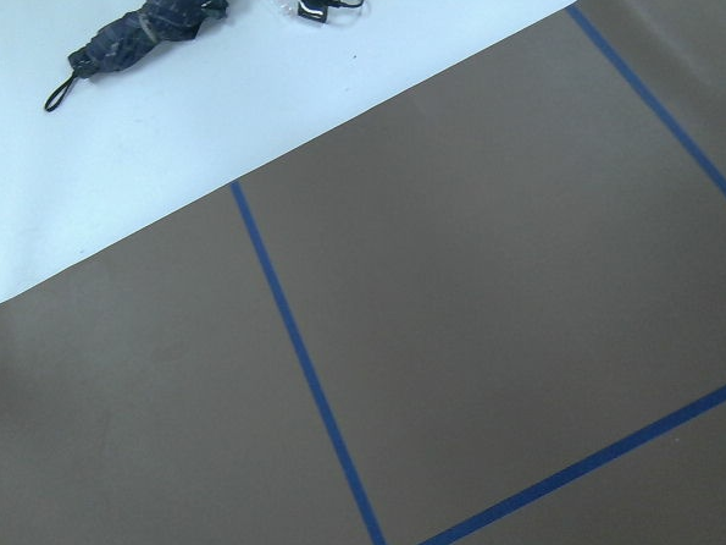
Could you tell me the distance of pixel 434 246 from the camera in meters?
0.537

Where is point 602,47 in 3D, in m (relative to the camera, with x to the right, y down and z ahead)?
(0.244, -0.229, 0.577)

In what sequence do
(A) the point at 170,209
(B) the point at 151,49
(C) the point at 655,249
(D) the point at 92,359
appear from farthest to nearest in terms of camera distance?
1. (B) the point at 151,49
2. (A) the point at 170,209
3. (D) the point at 92,359
4. (C) the point at 655,249

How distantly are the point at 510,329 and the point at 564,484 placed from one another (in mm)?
131

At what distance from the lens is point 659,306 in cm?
47.6

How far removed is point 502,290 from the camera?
508 mm

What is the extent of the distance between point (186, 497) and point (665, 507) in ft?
1.283

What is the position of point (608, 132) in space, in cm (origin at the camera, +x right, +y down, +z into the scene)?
(23.5, -13.4, 54.2)

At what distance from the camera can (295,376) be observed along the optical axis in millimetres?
518

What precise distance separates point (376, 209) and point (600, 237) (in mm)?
210

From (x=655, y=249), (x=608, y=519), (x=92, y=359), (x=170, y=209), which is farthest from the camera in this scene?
(x=170, y=209)

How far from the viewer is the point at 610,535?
1.392ft

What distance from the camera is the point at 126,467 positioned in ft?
1.704

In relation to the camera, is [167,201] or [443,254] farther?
[167,201]

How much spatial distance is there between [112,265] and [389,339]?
30.9cm

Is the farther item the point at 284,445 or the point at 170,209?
the point at 170,209

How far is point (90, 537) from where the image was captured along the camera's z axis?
0.502 m

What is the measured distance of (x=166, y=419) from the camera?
52.8 centimetres

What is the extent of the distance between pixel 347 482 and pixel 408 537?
6.5 centimetres

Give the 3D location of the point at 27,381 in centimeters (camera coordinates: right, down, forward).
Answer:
(-33.8, 11.0, 57.2)

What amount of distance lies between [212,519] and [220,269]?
0.233m

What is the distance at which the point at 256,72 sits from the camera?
79.2cm

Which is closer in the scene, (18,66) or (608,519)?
(608,519)
